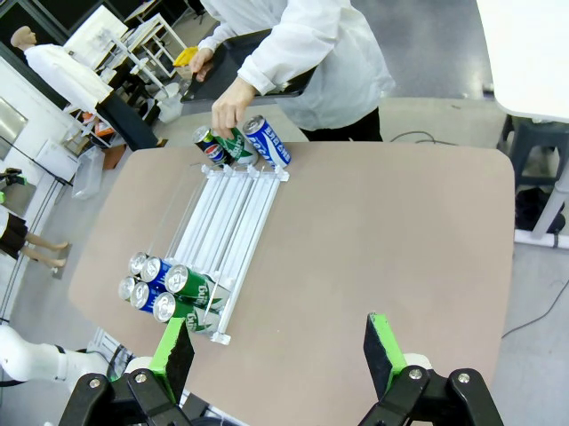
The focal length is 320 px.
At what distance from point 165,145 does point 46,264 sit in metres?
1.77

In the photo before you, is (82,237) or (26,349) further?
(82,237)

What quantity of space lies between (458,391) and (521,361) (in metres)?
1.33

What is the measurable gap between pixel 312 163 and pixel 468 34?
2145mm

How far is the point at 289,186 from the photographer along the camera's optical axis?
2.263 ft

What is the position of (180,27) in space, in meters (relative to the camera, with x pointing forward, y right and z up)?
(4.316, -1.653, 3.101)

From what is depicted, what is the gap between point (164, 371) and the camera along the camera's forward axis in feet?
0.32

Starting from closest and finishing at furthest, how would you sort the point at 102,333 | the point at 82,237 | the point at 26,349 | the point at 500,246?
the point at 500,246, the point at 26,349, the point at 102,333, the point at 82,237

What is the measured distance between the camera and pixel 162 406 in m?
0.08

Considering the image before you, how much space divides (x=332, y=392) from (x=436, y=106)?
1.76 metres

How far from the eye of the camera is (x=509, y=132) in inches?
53.21

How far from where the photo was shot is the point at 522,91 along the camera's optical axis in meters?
0.55

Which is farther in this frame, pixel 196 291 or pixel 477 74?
pixel 477 74

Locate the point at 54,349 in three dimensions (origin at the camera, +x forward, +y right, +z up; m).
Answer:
(0.738, -0.686, -0.380)

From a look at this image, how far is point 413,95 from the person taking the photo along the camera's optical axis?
1.80 meters

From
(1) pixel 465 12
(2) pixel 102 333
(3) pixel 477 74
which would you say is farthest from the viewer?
(1) pixel 465 12

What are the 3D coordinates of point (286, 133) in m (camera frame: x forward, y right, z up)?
(2.101, 0.011, 0.588)

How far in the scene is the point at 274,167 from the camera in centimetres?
71.8

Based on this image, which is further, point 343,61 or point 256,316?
point 343,61

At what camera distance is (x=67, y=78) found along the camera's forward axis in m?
1.71

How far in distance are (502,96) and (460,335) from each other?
523mm

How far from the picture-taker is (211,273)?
668 millimetres

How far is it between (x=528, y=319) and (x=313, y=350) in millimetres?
1069
